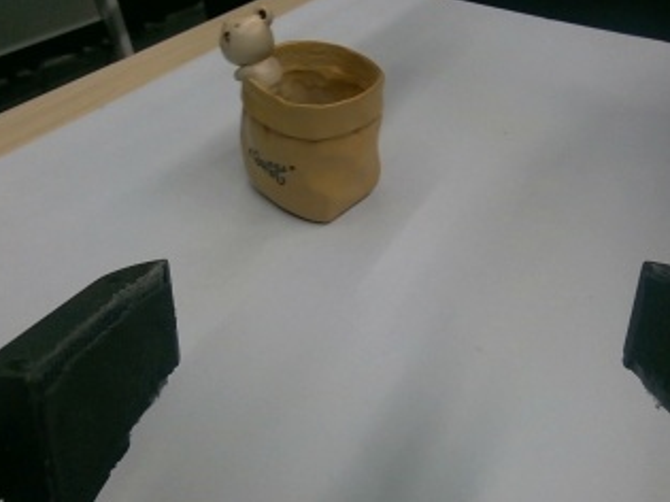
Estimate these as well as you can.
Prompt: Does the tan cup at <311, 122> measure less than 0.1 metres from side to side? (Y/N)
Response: Y

